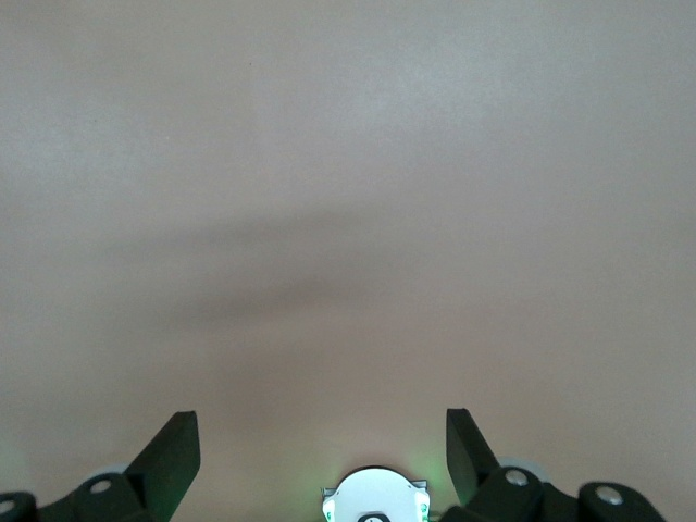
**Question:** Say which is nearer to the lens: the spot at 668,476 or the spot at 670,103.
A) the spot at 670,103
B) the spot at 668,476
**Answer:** A

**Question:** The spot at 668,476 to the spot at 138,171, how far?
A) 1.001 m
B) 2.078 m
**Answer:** A

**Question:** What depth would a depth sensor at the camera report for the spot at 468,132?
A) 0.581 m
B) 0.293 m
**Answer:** A

